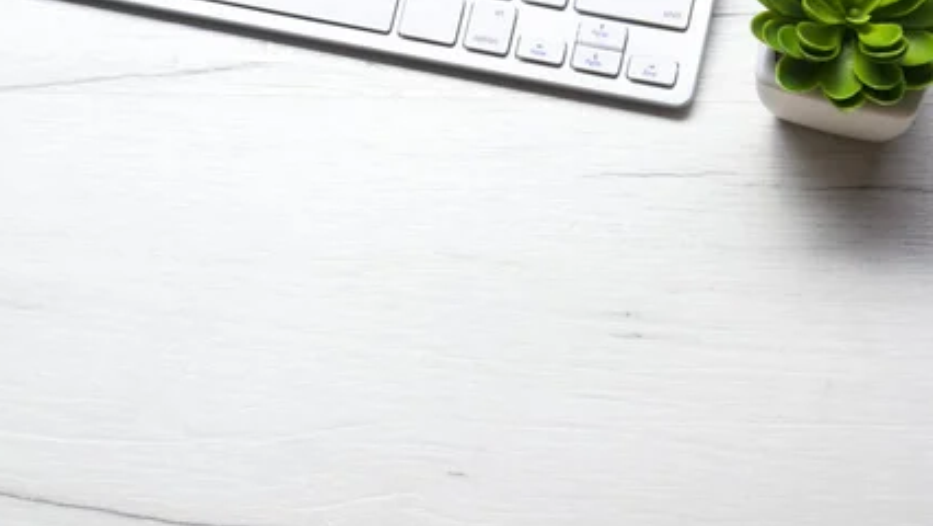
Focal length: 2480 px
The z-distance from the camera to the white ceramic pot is 897 millimeters.
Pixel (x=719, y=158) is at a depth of 921 millimeters.
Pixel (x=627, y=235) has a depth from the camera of 916 millimeters.
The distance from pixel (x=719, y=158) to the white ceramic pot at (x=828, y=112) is 46 millimeters.
